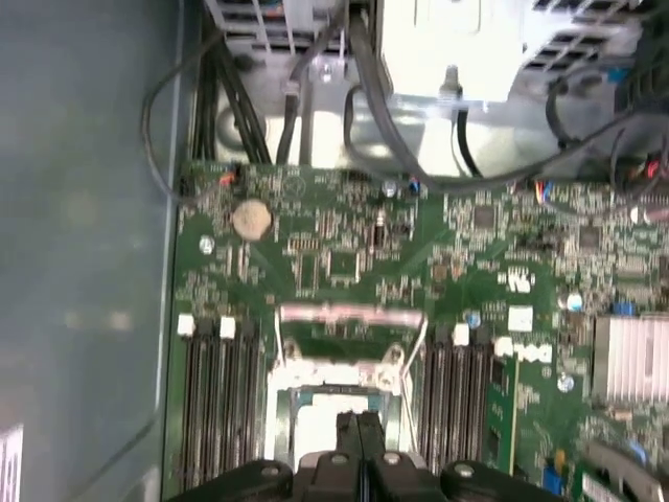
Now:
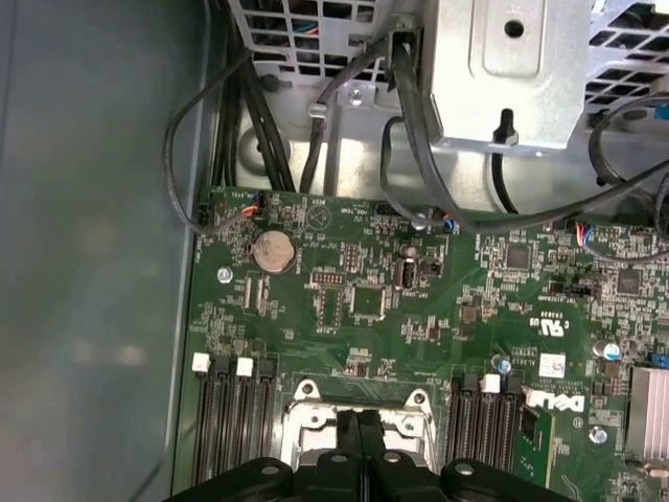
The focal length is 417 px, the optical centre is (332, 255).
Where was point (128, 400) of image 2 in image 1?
[115, 354]
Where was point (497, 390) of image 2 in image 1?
[466, 342]
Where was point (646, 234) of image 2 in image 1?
[604, 192]
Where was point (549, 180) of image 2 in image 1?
[513, 146]
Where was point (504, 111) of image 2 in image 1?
[449, 67]
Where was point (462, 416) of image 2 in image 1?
[436, 369]
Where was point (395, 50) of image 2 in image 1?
[352, 18]
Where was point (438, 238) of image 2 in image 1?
[408, 203]
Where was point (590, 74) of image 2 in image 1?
[541, 41]
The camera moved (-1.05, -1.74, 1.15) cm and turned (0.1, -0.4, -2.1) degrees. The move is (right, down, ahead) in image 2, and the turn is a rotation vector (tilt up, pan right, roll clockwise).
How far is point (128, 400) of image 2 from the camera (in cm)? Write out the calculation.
Same point in image 1: (115, 354)
Lens distortion: small
Corrected for the turn = (115, 354) rotated by (-0.1, 0.4, 2.1) degrees = (115, 346)
Disparity in y = 346 - 400 = -54 px
Pixels from centre = 346 - 255 = 91 px
Depth = (focal length * move down - pixels from centre * move ahead) / disparity = (417 * (-1.74) - 91 * 1.15) / (-54) = (-725.58 - 104.65) / (-54) = -830.23 / (-54) = 15.4 cm
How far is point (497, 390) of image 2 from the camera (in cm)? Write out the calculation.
Same point in image 1: (466, 342)
Lens distortion: small
Corrected for the turn = (466, 342) rotated by (-0.1, 0.4, 2.1) degrees = (466, 348)
Disparity in y = 348 - 390 = -42 px
Pixels from centre = 348 - 255 = 93 px
Depth = (focal length * move down - pixels from centre * move ahead) / disparity = (417 * (-1.74) - 93 * 1.15) / (-42) = (-725.58 - 106.95) / (-42) = -832.53 / (-42) = 19.8 cm
